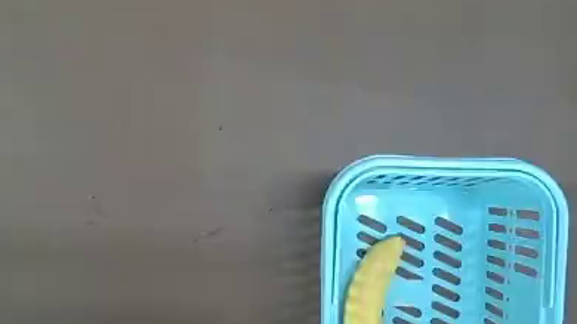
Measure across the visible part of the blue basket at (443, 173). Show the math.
Physical size ≈ 20.0 cm
Edge pixels: (318, 319), (562, 323)
Apparent size = sqrt((562 - 318)^2 + (323 - 319)^2) = 244 px
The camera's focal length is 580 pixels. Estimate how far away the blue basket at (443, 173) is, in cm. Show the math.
Distance = focal length * physical size / apparent size = 580 * 20.0 / 244 = 47.5 cm
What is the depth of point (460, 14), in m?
0.603
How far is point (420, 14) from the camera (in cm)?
60.3
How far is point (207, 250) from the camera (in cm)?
61.8
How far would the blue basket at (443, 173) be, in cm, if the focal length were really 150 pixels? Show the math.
Distance = focal length * physical size / apparent size = 150 * 20.0 / 244 = 12.3 cm
